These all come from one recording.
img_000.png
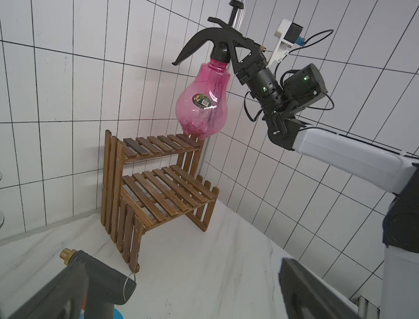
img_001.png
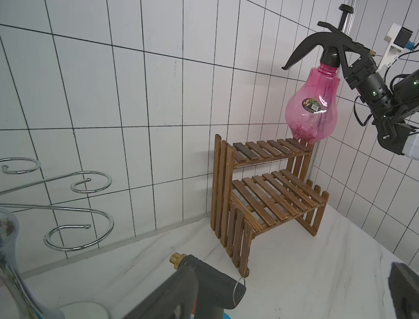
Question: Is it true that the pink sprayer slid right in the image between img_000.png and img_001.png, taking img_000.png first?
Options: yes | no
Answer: yes

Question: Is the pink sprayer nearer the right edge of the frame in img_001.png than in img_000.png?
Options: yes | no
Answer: yes

